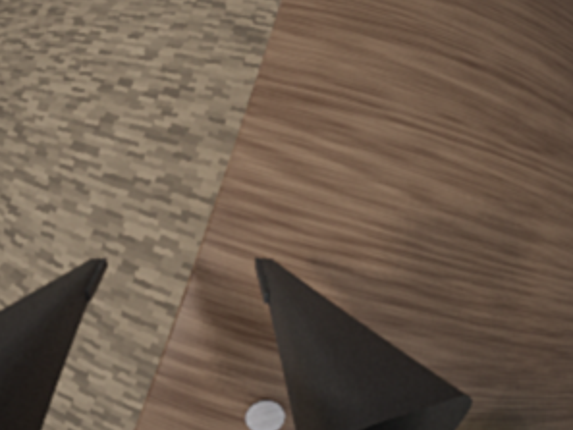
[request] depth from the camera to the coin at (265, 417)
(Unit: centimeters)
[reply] 16.7 centimeters
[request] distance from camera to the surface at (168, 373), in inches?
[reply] 6.6 inches
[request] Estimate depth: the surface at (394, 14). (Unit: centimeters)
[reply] 23.2 centimeters
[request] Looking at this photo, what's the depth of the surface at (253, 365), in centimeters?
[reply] 17.5 centimeters
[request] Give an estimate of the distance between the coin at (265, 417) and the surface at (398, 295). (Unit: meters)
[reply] 0.098 meters
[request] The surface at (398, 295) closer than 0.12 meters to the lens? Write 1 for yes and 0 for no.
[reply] 0
